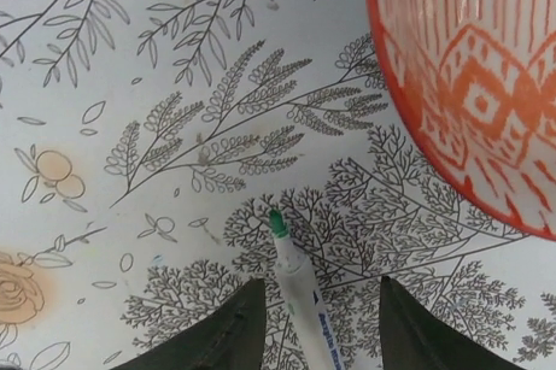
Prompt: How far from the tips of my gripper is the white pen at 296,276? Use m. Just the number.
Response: 0.014

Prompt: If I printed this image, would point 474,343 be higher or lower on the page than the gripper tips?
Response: lower

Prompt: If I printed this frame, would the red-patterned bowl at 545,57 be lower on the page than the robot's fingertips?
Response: no

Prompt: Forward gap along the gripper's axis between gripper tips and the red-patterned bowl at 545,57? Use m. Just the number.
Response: 0.034

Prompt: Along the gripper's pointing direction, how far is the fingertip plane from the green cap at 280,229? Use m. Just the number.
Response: 0.016

